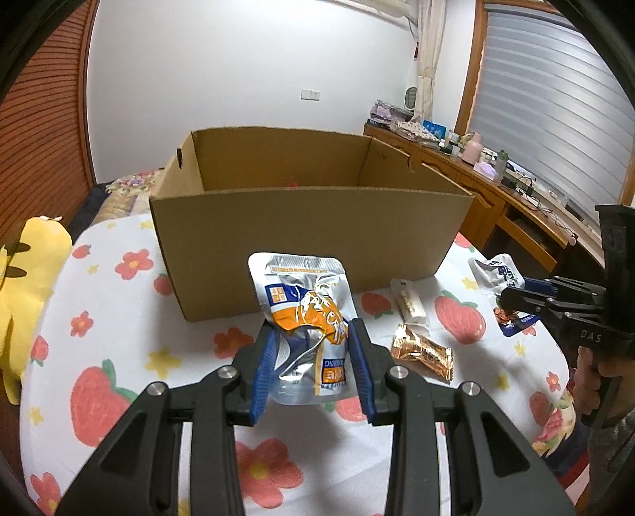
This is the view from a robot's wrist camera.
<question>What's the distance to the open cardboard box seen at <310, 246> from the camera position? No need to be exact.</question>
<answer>186 mm</answer>
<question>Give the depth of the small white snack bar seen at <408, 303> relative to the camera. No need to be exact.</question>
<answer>238 mm</answer>
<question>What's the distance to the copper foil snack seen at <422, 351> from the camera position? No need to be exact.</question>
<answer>192 mm</answer>
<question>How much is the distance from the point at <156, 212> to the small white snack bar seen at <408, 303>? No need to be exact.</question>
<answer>236 mm</answer>
